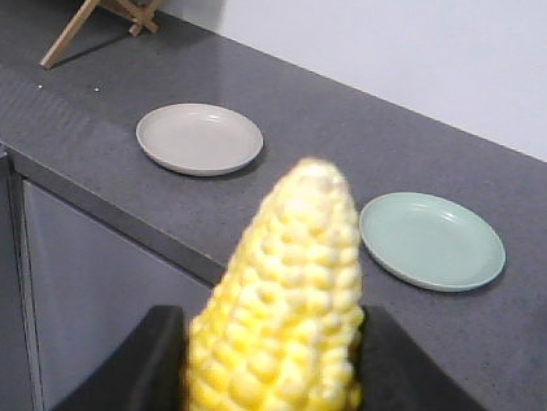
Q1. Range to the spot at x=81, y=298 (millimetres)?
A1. ~1034 mm

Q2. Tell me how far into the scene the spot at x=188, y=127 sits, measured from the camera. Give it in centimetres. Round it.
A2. ~105 cm

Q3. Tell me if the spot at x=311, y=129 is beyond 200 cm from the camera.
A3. No

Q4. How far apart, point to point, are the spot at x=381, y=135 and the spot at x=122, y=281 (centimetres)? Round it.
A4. ~51 cm

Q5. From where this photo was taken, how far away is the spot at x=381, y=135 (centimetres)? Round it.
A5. ~113 cm

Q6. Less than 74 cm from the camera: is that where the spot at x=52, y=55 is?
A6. No

